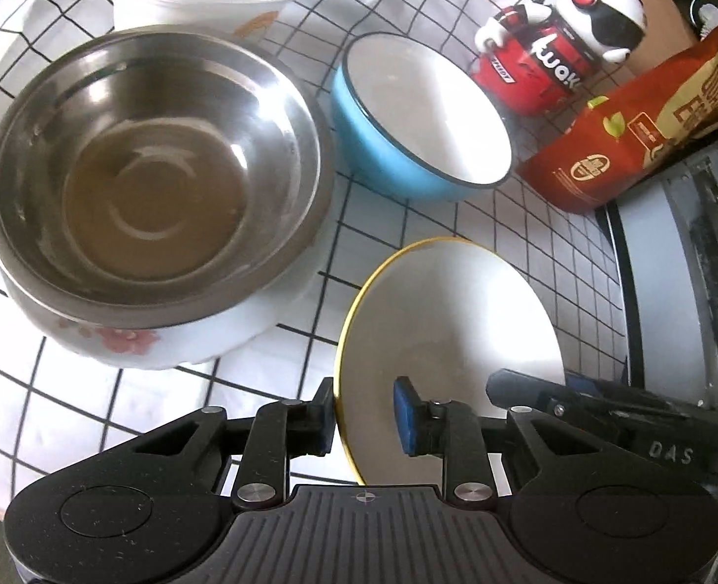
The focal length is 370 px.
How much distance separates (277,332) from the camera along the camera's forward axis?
0.699 feet

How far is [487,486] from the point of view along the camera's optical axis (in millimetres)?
59

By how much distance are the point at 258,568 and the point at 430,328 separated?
166mm

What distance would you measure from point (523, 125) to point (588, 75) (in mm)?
115

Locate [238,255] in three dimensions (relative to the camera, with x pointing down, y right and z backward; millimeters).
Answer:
(-20, -68, -195)

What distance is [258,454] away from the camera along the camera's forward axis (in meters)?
0.072

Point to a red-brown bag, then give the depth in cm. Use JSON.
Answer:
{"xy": [633, 134], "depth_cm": 25.9}

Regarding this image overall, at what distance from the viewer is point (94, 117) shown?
168 mm

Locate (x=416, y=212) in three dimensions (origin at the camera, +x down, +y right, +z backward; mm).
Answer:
(-65, 46, -288)

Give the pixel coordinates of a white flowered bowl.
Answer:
(132, 341)

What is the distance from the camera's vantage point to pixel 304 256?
0.166m

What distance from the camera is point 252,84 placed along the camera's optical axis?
191 mm

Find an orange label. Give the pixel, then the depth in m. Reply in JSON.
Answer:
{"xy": [256, 25], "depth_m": 0.183}

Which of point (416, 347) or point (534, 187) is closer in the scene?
point (416, 347)

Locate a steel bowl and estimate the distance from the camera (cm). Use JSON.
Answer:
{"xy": [150, 167], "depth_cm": 19.3}

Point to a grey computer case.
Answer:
[682,266]

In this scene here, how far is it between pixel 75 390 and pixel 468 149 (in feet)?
1.009

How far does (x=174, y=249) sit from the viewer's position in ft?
0.618

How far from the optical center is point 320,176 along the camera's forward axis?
17.9 centimetres

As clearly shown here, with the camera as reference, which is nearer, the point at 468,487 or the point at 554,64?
the point at 468,487

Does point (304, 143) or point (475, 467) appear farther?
point (304, 143)

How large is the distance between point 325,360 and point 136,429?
12.0 centimetres
